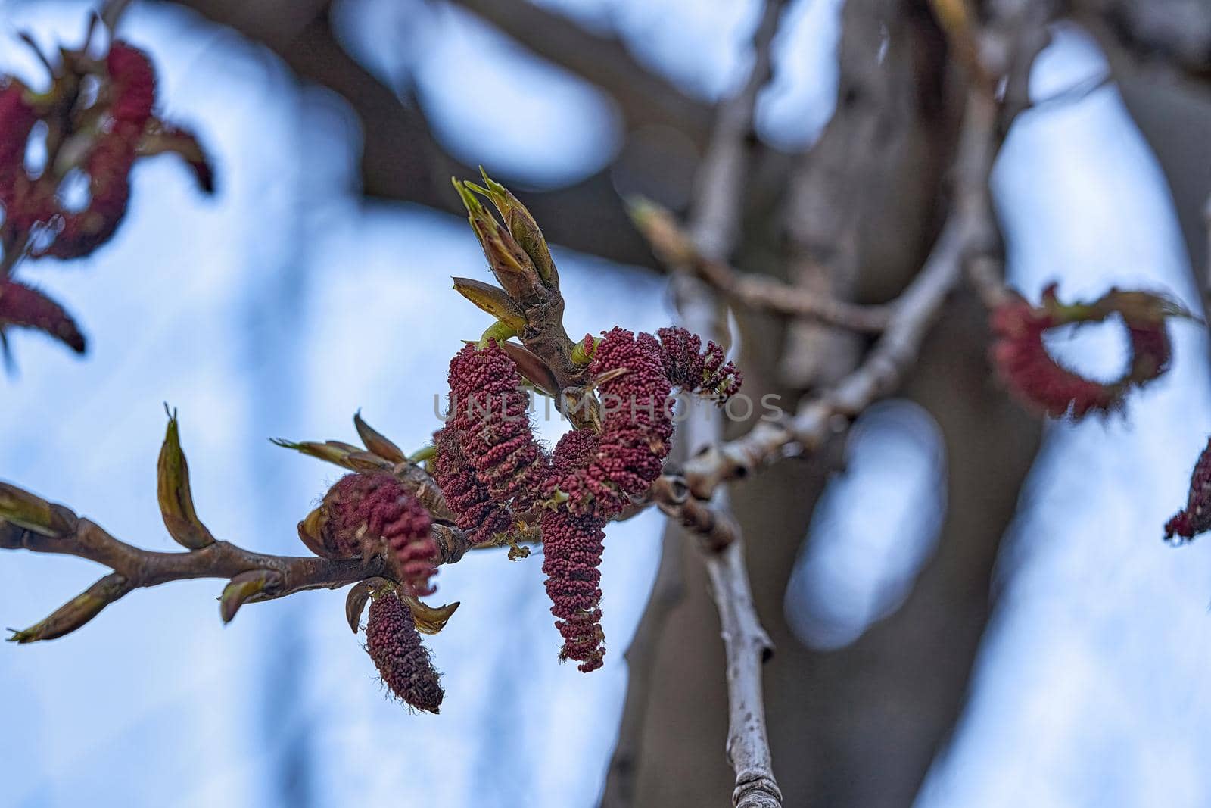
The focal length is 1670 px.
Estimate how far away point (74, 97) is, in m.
0.335
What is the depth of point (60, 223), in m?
0.316
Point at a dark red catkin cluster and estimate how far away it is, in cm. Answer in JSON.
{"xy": [574, 561], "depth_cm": 24.9}
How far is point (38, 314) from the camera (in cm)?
29.6
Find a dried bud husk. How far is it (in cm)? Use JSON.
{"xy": [179, 493], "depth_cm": 25.0}
